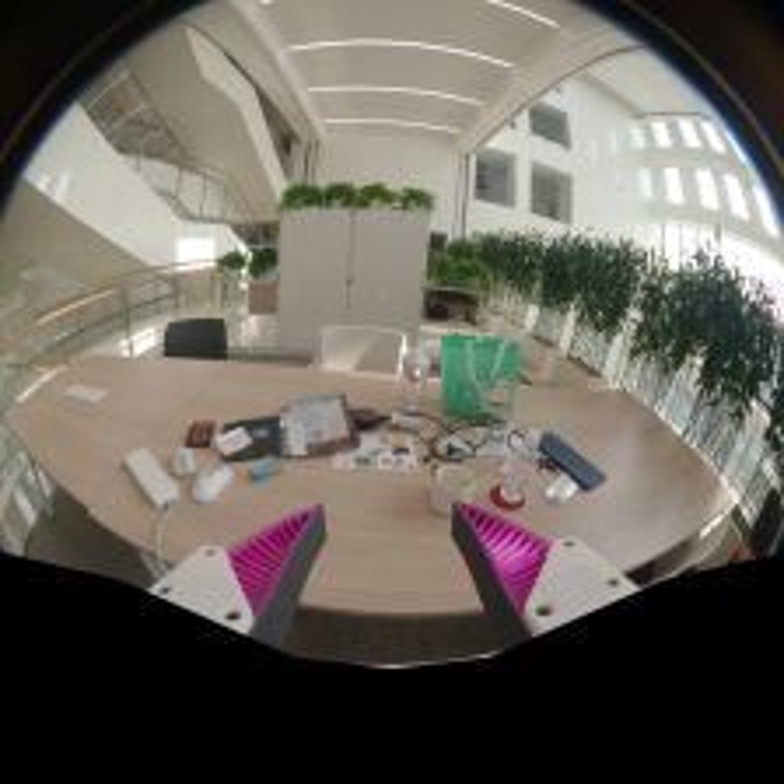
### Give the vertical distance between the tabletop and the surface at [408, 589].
0.0 cm

